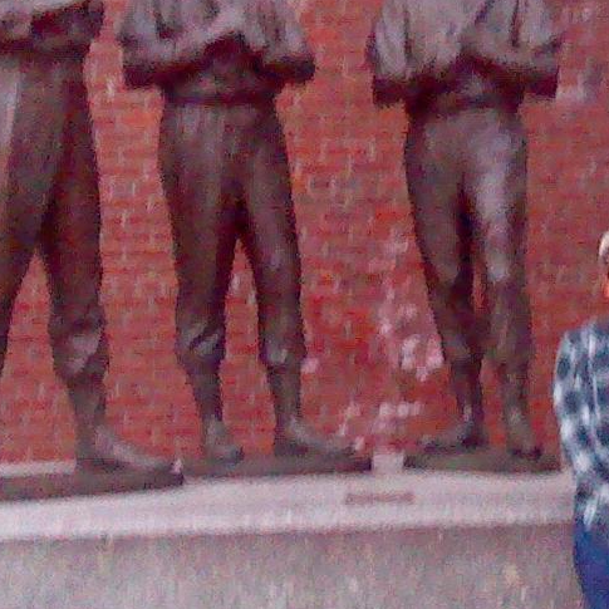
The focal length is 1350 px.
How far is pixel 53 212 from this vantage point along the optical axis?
4.56 metres

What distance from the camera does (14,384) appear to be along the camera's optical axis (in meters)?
7.06

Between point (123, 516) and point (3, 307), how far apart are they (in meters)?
0.85

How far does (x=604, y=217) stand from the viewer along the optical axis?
23.3ft

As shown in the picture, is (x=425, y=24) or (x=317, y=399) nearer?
(x=425, y=24)

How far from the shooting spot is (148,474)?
456 centimetres

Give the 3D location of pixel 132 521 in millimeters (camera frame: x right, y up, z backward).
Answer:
(-518, -654, -4064)

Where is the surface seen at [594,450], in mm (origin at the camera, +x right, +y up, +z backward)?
(788, -396, -3625)

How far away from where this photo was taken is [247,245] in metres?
4.85

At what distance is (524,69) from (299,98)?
8.21 feet

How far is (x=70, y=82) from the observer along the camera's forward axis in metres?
4.51

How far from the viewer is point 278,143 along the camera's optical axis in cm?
487

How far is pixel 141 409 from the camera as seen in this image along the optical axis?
707 cm

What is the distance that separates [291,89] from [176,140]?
2.44m

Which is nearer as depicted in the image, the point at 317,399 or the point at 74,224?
the point at 74,224

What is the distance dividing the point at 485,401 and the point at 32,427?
236cm

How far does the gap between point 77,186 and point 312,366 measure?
275cm

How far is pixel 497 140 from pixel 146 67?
1.26m

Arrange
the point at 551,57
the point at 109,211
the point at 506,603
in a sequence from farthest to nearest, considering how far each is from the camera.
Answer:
1. the point at 109,211
2. the point at 551,57
3. the point at 506,603

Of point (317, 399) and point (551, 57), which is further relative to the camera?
point (317, 399)

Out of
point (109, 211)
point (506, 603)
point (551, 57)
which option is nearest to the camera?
point (506, 603)

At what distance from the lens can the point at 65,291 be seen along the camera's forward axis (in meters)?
4.64

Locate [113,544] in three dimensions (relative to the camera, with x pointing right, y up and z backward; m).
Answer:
(-0.56, -0.71, -4.00)
